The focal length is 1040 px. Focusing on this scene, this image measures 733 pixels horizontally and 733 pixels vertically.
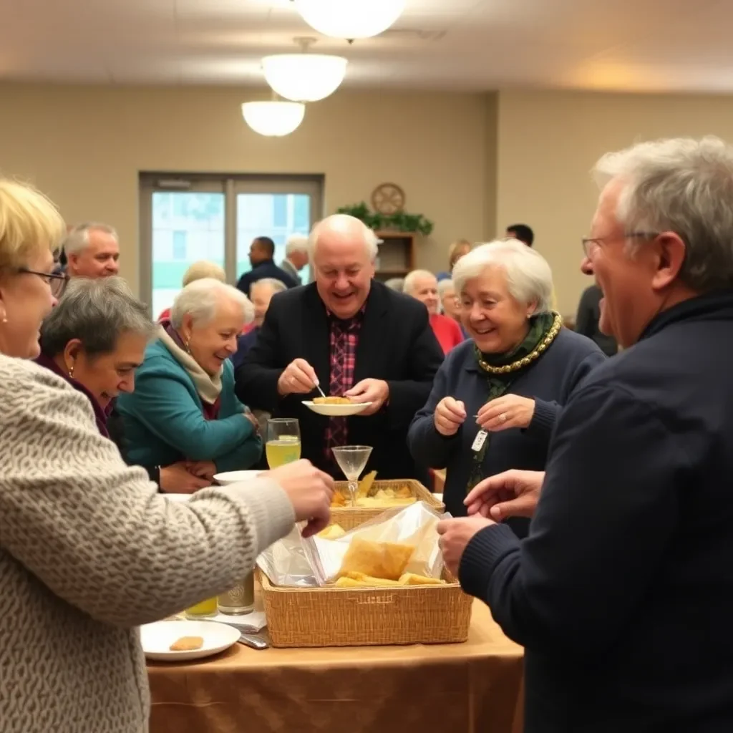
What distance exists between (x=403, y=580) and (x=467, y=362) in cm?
94

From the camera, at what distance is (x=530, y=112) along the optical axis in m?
9.92

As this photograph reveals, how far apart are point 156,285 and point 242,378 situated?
7.25 metres

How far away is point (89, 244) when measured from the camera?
4352 millimetres

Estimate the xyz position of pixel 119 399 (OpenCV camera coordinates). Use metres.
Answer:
(-0.72, 0.10, 3.03)

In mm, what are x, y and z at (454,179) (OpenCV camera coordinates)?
(866, -1849, 10242)

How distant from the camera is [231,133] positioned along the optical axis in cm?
992

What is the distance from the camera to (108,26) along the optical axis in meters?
7.04

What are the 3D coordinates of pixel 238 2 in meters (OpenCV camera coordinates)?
(-0.78, -2.23, 6.36)

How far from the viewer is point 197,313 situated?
3.17m

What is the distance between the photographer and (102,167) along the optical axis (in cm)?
977

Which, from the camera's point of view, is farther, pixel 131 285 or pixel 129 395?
pixel 131 285

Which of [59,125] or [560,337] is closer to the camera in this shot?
[560,337]

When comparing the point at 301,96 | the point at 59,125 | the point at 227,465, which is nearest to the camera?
the point at 227,465

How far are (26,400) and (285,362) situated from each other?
2070 mm

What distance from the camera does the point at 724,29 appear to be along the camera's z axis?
281 inches

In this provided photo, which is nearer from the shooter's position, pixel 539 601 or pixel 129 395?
pixel 539 601

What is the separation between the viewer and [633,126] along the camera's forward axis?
1006cm

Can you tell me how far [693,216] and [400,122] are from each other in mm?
9068

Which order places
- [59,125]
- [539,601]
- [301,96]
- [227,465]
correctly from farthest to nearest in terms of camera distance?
[59,125]
[301,96]
[227,465]
[539,601]

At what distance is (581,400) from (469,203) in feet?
30.0

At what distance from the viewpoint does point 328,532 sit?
2.22 meters

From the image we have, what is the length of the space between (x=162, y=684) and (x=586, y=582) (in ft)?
2.87
